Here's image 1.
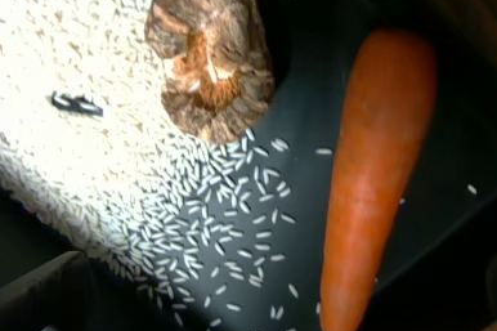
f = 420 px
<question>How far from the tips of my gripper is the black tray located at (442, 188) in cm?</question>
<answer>About 10.6 centimeters</answer>
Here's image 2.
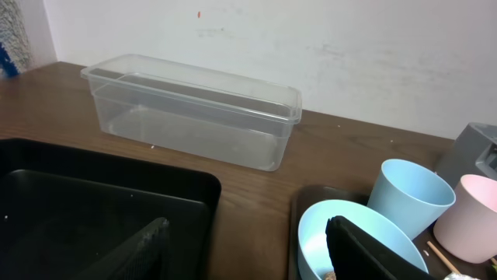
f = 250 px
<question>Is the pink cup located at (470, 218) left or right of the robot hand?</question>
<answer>Right</answer>
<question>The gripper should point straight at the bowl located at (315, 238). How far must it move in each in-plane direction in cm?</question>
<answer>Right: 7.3 centimeters, then down: 15.0 centimeters</answer>
